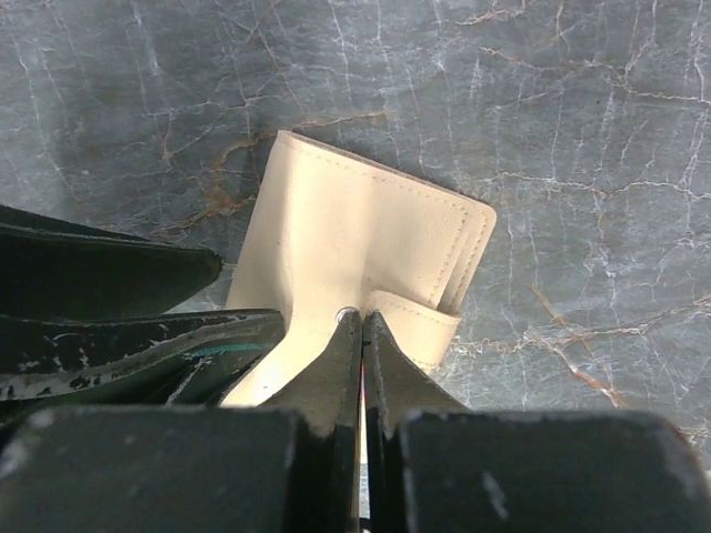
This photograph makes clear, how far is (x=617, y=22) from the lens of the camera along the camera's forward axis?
0.154 meters

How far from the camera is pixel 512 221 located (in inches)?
6.87

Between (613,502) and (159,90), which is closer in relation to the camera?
(613,502)

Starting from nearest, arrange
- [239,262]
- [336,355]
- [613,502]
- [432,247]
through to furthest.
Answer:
[613,502]
[336,355]
[432,247]
[239,262]

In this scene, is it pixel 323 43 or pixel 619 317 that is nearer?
pixel 323 43

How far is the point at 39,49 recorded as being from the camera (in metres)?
0.165

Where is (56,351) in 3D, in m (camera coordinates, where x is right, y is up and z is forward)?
(-0.055, -0.016, 0.089)

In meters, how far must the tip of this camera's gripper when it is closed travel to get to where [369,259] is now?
0.022

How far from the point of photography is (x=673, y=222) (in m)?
0.172

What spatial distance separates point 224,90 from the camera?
166 millimetres

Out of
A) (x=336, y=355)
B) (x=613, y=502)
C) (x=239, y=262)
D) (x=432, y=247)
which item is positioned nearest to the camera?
(x=613, y=502)

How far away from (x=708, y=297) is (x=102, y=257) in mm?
212

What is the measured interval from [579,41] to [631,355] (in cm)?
12.0

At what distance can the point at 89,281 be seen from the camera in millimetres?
138

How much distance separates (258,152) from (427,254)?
0.229 feet

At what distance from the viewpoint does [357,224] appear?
0.516ft

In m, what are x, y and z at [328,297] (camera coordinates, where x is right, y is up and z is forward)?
(-0.009, -0.010, 0.164)

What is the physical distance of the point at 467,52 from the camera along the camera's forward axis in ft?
0.522

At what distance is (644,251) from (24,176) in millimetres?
230

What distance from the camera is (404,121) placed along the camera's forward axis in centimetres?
16.6

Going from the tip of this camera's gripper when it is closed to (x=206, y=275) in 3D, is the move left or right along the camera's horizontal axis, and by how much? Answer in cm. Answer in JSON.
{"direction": "left", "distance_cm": 5.7}

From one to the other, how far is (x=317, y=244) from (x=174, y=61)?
7.9 centimetres

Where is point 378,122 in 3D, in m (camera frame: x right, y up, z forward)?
(0.008, 0.050, 0.167)

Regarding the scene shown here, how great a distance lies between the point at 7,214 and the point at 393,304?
4.39 inches

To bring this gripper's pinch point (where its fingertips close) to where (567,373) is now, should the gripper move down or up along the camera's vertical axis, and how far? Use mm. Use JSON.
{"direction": "down", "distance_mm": 26}

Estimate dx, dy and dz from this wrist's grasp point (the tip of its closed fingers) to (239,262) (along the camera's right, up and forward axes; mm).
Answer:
(-46, 19, 31)

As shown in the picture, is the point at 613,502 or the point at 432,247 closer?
the point at 613,502
